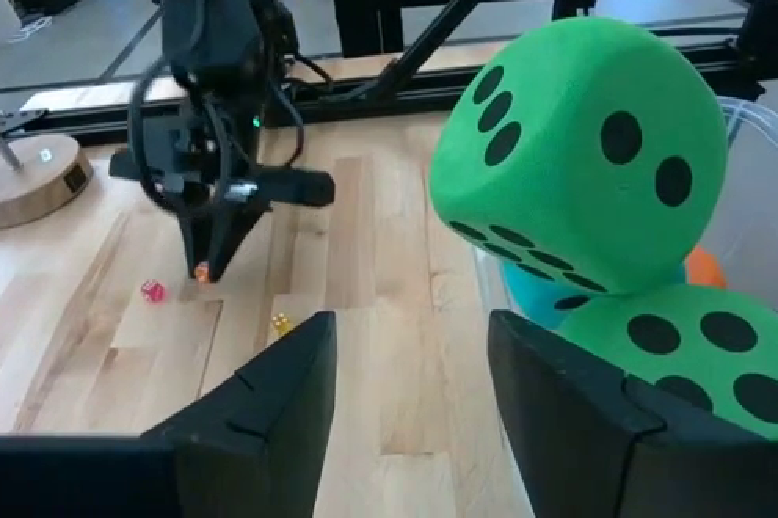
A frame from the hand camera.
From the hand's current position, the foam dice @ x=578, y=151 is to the right.
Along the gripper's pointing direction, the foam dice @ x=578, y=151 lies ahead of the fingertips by 6 centimetres.
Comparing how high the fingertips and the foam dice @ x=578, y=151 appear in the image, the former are lower.
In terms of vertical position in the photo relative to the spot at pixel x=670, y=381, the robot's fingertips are further up.
